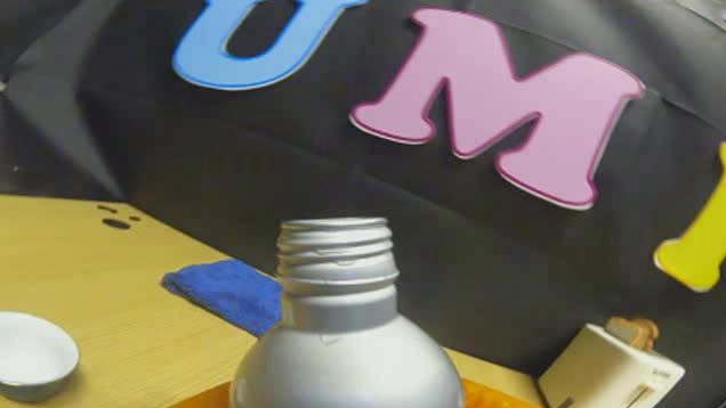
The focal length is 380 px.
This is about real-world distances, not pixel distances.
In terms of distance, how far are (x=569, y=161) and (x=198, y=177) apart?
2.060 ft

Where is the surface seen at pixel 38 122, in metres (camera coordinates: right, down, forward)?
(-0.708, -0.262, 0.585)

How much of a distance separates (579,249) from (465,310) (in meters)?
0.209

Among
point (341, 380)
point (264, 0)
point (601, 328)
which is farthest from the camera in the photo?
point (264, 0)

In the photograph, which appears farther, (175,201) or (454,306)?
(175,201)

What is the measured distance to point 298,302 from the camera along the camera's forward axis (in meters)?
0.090

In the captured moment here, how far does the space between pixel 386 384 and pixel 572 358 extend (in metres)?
0.548

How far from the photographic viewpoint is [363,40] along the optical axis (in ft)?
1.889

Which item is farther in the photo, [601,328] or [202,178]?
[202,178]

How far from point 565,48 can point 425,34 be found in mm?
229

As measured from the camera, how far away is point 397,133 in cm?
56.4

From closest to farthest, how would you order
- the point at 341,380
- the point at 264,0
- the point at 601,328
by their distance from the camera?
the point at 341,380 < the point at 601,328 < the point at 264,0

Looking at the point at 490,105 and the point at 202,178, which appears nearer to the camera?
the point at 490,105

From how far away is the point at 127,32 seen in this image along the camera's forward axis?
2.113 feet

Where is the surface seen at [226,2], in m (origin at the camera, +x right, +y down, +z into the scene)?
(-0.260, -0.488, 0.632)

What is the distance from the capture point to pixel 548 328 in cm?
50.5

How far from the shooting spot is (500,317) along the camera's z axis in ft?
1.727

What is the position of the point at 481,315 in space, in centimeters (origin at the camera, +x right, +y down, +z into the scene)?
(18.6, 18.7, 53.5)

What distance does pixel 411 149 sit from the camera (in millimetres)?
559

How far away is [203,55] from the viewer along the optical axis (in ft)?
2.105

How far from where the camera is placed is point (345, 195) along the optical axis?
0.588 metres

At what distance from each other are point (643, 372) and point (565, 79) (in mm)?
477
